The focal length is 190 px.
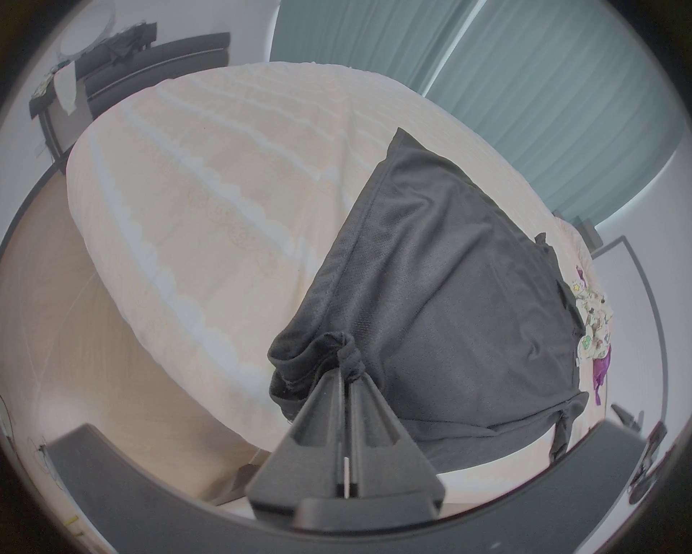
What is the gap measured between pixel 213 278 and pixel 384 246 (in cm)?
12.5

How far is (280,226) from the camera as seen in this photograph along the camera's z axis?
0.427 feet

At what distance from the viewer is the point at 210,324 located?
0.299ft

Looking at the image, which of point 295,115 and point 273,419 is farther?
point 295,115

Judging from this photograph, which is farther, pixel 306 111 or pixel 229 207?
pixel 306 111

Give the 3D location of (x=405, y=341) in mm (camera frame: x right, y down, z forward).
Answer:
(43, 45, 125)

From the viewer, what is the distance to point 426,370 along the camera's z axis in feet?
0.395

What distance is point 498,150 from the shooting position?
38.74 inches

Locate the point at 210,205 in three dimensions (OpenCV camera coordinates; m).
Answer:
(-0.103, -0.054, 0.118)

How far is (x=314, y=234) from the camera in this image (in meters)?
0.134

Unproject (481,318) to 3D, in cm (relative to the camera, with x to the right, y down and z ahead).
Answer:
(13.7, 4.1, 16.1)

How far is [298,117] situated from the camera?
0.210 metres

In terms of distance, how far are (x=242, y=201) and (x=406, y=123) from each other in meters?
0.421

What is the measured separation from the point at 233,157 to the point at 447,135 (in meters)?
0.593

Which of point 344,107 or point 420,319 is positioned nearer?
point 420,319

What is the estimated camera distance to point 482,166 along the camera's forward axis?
1.346 feet

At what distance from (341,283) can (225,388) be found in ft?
0.316

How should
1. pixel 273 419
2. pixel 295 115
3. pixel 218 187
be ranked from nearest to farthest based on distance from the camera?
1. pixel 273 419
2. pixel 218 187
3. pixel 295 115

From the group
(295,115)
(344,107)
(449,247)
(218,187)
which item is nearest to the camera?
(218,187)

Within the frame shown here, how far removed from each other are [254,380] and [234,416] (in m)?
0.027

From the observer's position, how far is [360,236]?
0.486ft

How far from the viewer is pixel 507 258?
212mm
